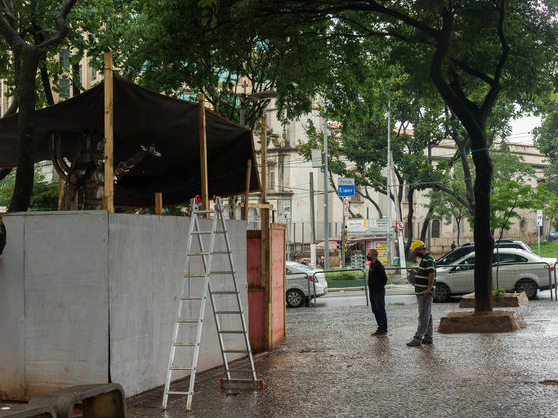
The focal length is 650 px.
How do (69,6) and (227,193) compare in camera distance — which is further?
(227,193)

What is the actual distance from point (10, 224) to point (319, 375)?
191 inches

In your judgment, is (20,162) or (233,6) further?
(233,6)

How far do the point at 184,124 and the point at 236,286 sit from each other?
3178 millimetres

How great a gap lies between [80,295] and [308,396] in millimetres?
3130

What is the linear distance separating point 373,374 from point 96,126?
5.73 metres

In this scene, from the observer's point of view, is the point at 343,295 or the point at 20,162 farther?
the point at 343,295

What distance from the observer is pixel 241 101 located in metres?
19.5

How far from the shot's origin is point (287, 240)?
60783 mm

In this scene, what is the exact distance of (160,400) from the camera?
824 centimetres

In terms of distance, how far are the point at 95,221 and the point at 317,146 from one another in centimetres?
3627

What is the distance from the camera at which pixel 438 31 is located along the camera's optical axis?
45.4 ft

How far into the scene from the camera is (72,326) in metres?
7.98

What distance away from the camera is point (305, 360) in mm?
11134

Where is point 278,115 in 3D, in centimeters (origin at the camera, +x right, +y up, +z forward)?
(-2, 282, 1970)

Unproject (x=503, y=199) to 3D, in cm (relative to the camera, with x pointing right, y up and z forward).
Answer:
(802, 34, 2336)

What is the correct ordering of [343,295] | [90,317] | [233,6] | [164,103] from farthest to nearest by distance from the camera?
[343,295] > [233,6] > [164,103] > [90,317]

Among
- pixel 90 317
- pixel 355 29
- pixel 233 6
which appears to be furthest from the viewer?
pixel 355 29

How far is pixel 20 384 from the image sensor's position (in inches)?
317

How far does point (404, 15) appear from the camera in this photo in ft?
43.8

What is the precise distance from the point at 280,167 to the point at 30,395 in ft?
184

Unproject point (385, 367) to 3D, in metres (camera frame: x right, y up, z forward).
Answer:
(1.66, -2.48, 10.20)

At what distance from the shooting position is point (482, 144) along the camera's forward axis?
47.3 ft
